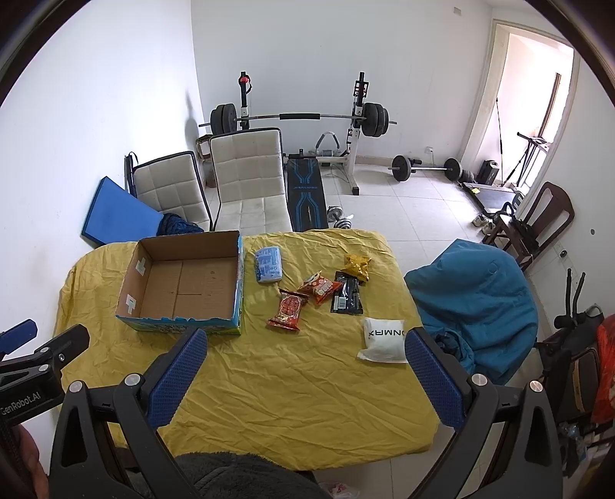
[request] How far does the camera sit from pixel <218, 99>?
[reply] 1.75 metres
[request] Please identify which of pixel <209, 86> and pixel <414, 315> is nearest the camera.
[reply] pixel <414, 315>
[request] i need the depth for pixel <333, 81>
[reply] 1.68 metres
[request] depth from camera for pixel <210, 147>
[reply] 1.07 metres
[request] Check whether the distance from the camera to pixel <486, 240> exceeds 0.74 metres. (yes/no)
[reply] yes
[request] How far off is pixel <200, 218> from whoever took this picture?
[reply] 1.20 metres
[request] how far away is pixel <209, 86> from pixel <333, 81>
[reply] 1.14 metres
